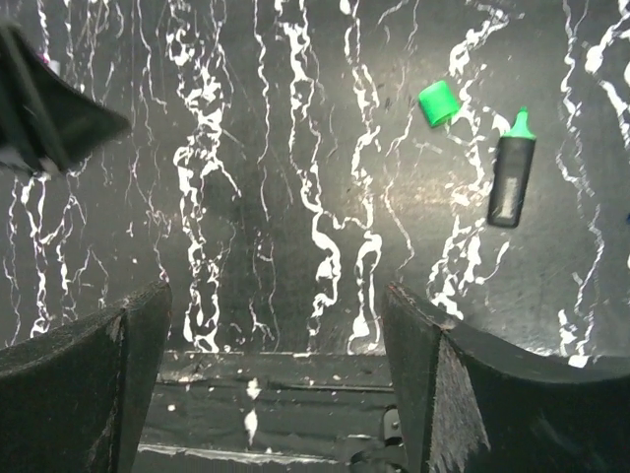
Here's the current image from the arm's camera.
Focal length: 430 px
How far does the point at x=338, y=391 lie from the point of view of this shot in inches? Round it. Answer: 16in.
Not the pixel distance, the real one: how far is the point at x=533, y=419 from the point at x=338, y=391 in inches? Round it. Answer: 14in.
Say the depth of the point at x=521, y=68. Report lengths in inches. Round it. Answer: 15in.
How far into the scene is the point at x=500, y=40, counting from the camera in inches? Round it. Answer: 15in.
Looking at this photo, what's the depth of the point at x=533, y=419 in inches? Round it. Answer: 2in.
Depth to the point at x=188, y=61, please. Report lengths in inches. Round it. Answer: 18in.
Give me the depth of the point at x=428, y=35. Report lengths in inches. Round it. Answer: 16in.
